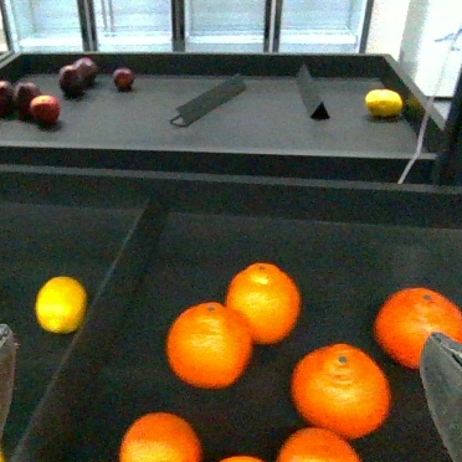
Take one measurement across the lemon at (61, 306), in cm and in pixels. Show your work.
Real size ≈ 7.8 cm
Endpoints: (61, 276), (61, 333)
Size in the image = 333 − 276 = 57 px
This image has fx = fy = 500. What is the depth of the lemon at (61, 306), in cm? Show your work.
Distance from the camera = focal length × real size ÷ size in the image = 500 × 7.8 ÷ 57 = 68.4 cm
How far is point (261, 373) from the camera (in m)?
0.597
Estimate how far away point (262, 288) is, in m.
0.603
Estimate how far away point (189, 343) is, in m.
0.540
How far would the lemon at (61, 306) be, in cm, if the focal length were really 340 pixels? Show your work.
Distance from the camera = focal length × real size ÷ size in the image = 340 × 7.8 ÷ 57 = 46.5 cm
